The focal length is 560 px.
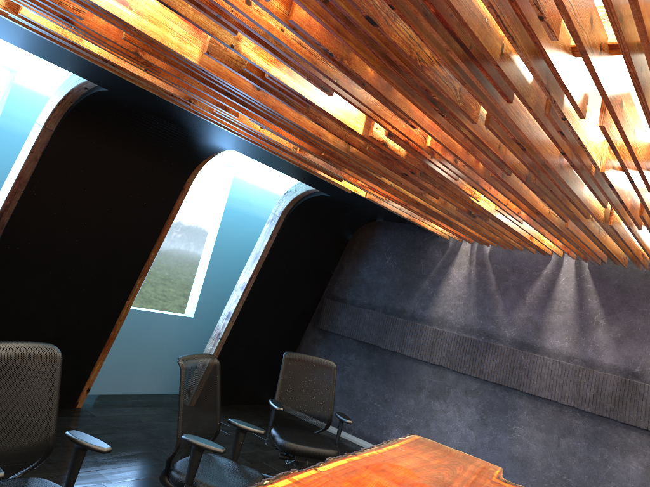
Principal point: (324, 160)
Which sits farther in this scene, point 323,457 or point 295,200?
point 295,200

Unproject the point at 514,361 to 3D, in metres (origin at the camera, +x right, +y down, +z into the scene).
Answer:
(2.28, 2.43, 6.69)

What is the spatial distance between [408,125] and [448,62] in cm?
115

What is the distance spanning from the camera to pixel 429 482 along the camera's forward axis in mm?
3747

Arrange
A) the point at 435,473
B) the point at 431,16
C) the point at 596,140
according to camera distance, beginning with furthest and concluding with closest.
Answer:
the point at 435,473
the point at 596,140
the point at 431,16

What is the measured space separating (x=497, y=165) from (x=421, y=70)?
1.42 m

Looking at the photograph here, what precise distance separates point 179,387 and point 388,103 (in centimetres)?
229

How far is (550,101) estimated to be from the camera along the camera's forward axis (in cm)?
246

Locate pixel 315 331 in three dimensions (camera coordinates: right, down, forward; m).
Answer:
(-0.14, 2.61, 8.47)

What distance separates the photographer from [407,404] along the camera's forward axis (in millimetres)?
7293

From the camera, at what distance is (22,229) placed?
5056mm

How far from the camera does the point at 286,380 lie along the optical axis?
526 centimetres

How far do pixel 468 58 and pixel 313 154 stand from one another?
7.88ft

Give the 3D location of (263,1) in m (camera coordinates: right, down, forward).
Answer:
(-0.25, -0.64, 2.25)

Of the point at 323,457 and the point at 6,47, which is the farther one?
the point at 6,47

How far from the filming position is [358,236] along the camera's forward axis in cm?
857

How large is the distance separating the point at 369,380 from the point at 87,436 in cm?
528

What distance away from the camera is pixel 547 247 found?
6.22 m

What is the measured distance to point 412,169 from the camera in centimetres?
427

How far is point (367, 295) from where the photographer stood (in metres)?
8.15

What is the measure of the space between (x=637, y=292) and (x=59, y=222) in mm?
6135

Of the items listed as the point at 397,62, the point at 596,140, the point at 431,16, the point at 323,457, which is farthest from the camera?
the point at 323,457

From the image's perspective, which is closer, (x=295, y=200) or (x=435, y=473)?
(x=435, y=473)
